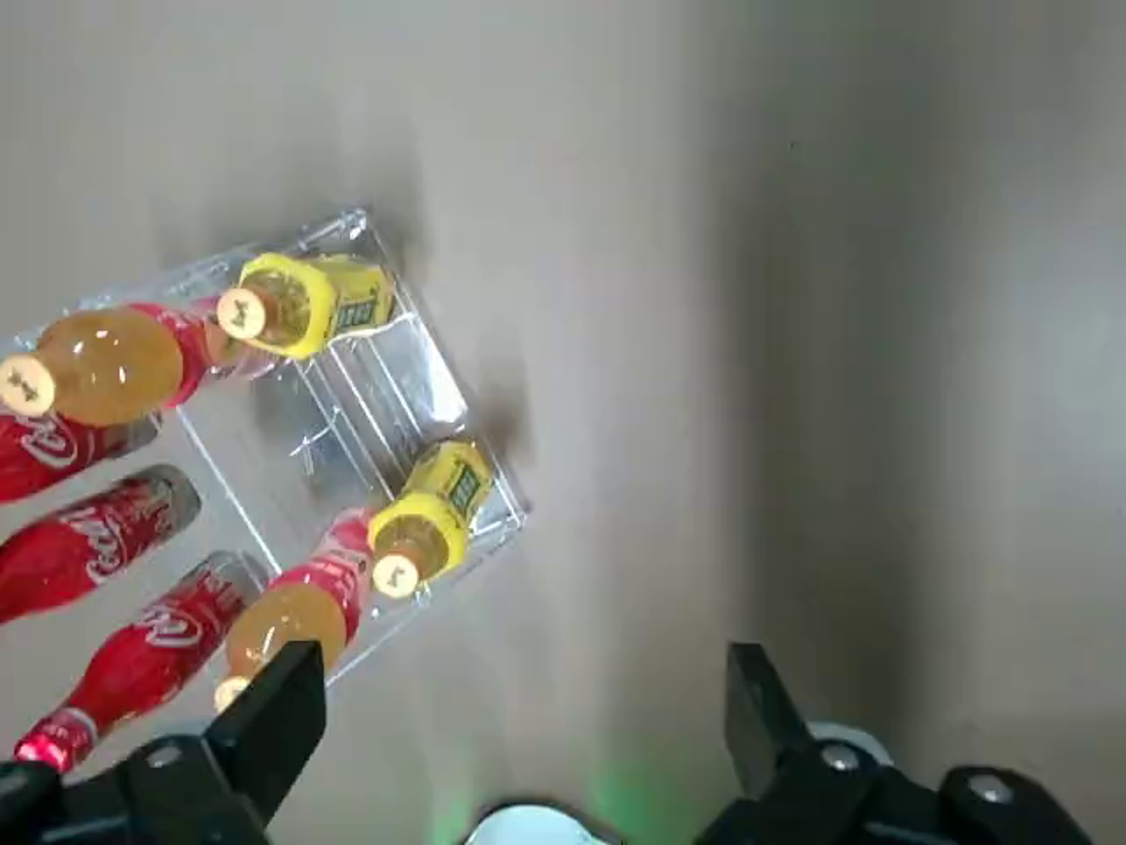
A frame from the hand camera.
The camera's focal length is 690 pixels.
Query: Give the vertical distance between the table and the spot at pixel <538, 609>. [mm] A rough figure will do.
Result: 0 millimetres
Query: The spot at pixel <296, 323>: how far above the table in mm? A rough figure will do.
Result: 187 millimetres
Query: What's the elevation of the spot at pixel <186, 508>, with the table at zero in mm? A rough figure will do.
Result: 173 millimetres
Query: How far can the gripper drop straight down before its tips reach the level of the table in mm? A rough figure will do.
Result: 468 millimetres
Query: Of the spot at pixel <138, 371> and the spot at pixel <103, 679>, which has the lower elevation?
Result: The spot at pixel <138, 371>
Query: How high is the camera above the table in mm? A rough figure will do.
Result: 606 millimetres
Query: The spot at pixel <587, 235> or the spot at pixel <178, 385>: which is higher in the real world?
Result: The spot at pixel <178, 385>
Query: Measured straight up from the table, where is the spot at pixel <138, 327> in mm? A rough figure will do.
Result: 232 millimetres
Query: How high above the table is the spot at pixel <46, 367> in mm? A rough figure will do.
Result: 294 millimetres
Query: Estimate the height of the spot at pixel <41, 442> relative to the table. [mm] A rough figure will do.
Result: 246 millimetres
